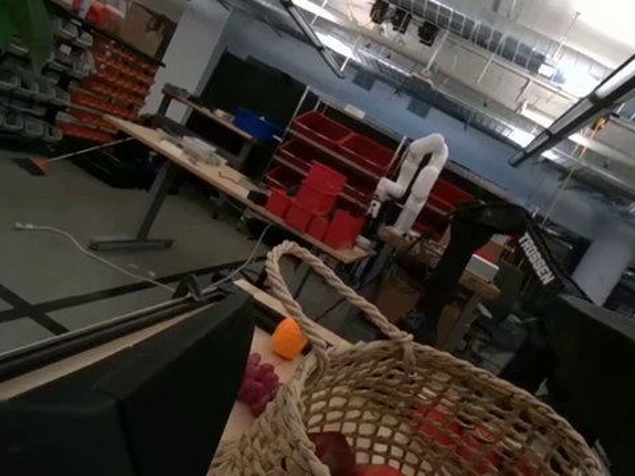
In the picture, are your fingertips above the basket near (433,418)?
Yes.
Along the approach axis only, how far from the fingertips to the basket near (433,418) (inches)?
10.5 inches.
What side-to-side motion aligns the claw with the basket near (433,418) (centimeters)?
5.6 centimeters to the right.
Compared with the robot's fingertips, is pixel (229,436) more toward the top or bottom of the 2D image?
Bottom.
